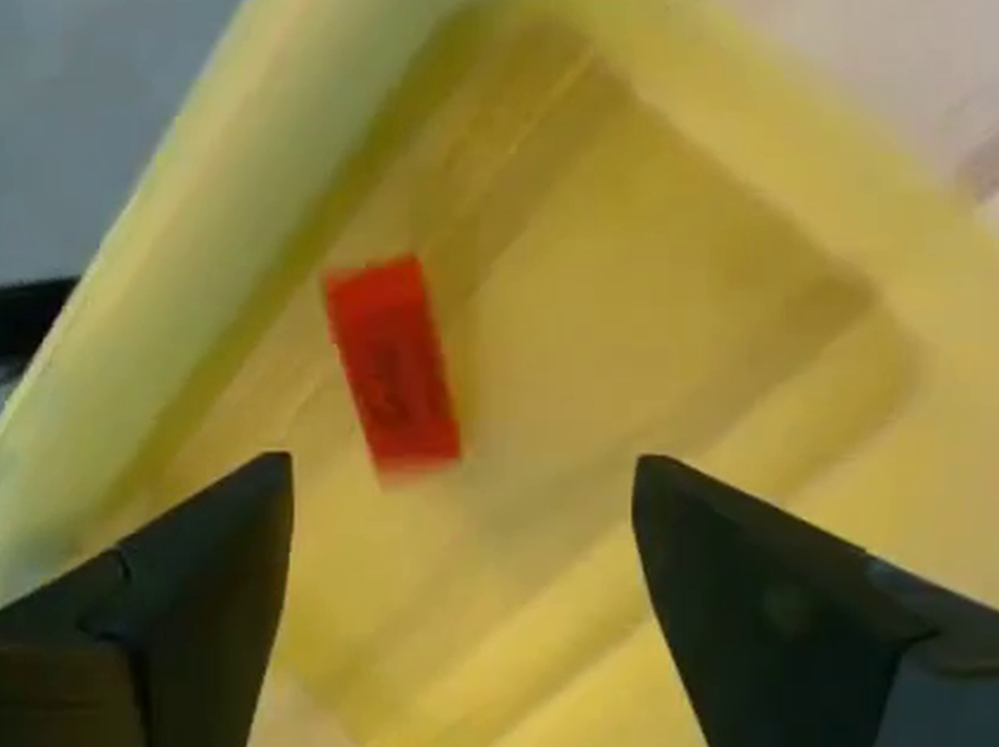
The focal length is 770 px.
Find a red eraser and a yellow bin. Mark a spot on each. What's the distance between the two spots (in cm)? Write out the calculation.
Red eraser: pixel (392, 366), depth ≈ 16.4 cm
Yellow bin: pixel (641, 354), depth ≈ 15.5 cm
Difference across the image ≈ 5.0 cm
Depth difference = 16.4 - 15.5 = 0.9 cm
Total distance = sqrt(difference across the image^2 + depth difference^2) = sqrt(5.0^2 + 0.9^2) = 5.1 cm
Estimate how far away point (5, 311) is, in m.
0.223
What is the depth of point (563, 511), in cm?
16.4
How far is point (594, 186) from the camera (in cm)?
15.4
